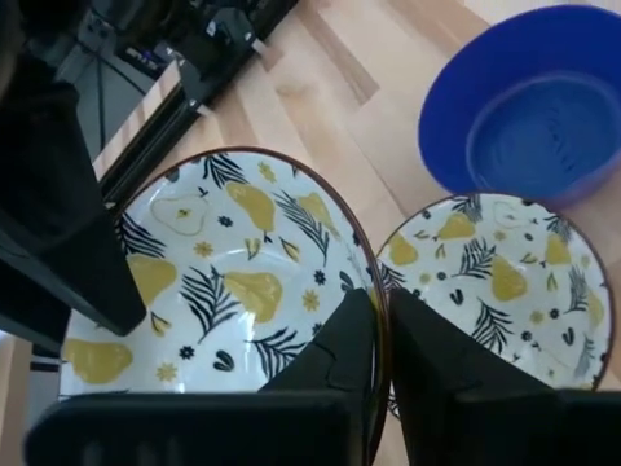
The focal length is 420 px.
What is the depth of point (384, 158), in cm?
33.9
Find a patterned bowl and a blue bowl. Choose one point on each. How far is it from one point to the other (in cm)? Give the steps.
Patterned bowl: at (485, 254), depth ≈ 23.9 cm
Blue bowl: at (537, 104), depth ≈ 27.0 cm
Offset in the image plane ≈ 10.6 cm
Depth offset = 27.0 - 23.9 = 3.1 cm
Total distance = √(offset in the image plane² + depth offset²) = √(10.6² + 3.1²) = 11.0 cm
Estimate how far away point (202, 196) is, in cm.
15.6
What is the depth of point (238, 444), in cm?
3.6
